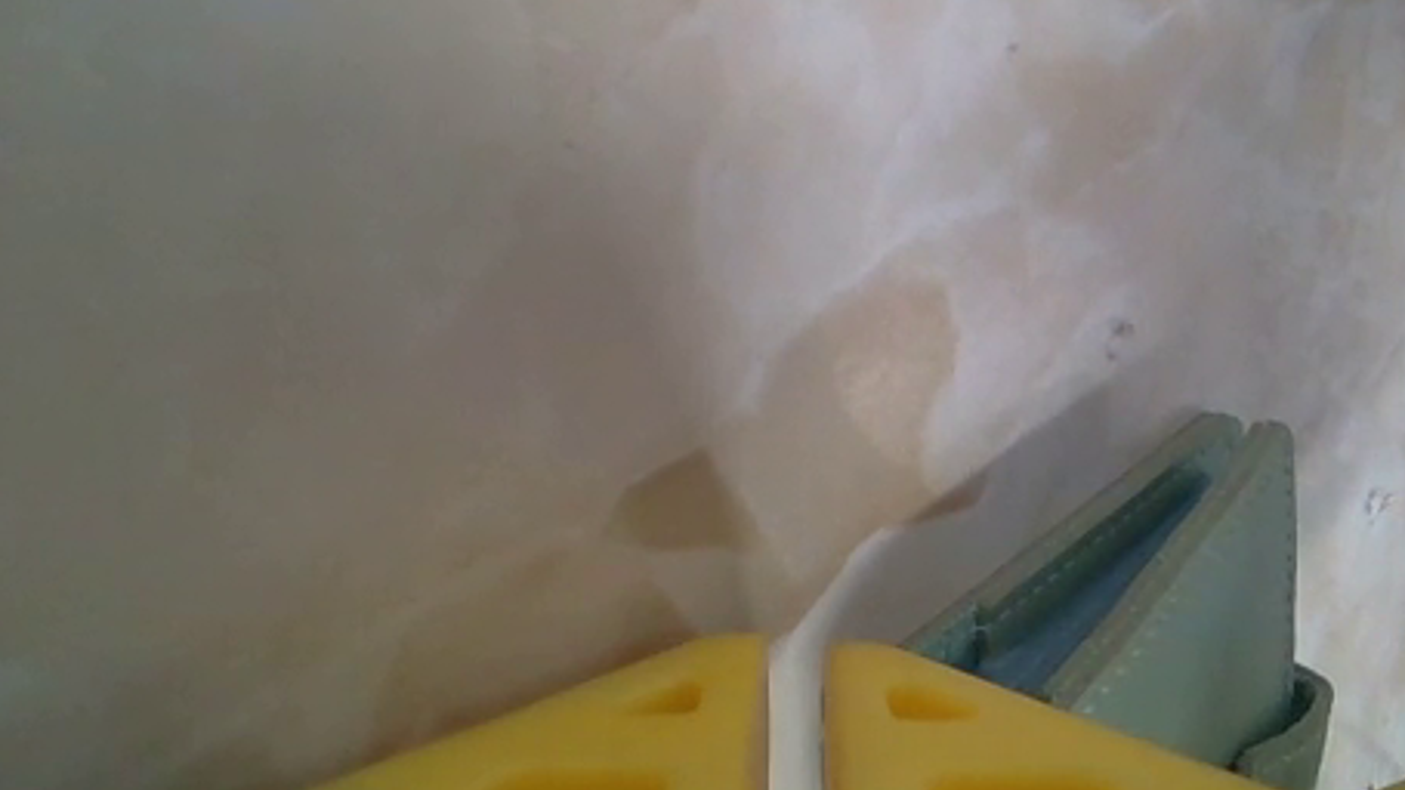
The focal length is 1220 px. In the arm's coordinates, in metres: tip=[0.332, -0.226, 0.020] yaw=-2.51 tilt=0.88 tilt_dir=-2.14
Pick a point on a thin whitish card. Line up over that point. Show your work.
Thin whitish card: pixel (859, 572)
Spot straight below the gripper: (735, 668)
Error right in the picture: about 0.016 m
Error up in the picture: about 0.003 m
Picture right, in the arm's axes = (cos(yaw), sin(yaw)) = (cos(-2.51), sin(-2.51)) = (-0.807, -0.590)
Picture up, in the arm's axes = (-sin(yaw), cos(yaw)) = (0.590, -0.807)
Move = error right * picture right + error up * picture up = 0.016 * (-0.807, -0.590) + 0.003 * (0.590, -0.807) = (-0.011, -0.012) m
Target = tip + move = (0.332, -0.226) + (-0.011, -0.012) = (0.321, -0.238) m
Length of the move = sqrt((-0.011)^2 + (-0.012)^2) = 0.016 m
Lined up before moving (within 0.02 m)? 0.016 < 0.02, so yes
